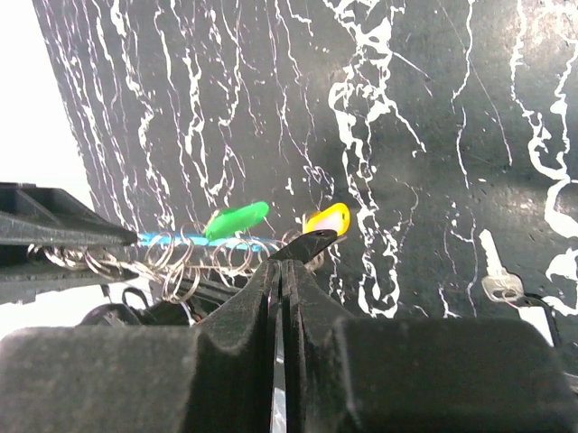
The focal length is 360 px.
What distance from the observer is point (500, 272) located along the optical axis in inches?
9.62

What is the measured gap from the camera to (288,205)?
354 millimetres

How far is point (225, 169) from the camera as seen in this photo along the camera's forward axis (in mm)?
399

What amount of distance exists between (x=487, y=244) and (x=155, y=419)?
0.262 m

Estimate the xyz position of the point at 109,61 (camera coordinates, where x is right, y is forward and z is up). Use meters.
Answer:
(-0.250, 0.490, 0.220)

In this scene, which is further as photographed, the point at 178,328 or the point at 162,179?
the point at 162,179

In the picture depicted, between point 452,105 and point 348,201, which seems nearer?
point 452,105

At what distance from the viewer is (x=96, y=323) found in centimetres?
45.1

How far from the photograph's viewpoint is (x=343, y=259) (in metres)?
0.329

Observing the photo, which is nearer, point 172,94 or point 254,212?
point 254,212

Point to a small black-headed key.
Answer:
(307, 246)

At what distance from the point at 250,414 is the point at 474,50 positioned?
0.241m

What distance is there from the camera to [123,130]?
0.521m

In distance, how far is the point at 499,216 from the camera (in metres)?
0.236

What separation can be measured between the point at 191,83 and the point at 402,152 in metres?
0.254

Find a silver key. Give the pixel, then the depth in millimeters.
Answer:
(496,271), 246 millimeters

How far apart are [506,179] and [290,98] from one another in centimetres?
18.4

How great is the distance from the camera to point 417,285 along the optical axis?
28.9cm

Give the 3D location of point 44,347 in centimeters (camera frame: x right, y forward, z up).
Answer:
(-2.2, 3.2, -1.2)

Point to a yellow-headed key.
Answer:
(327, 217)

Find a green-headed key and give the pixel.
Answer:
(237, 219)
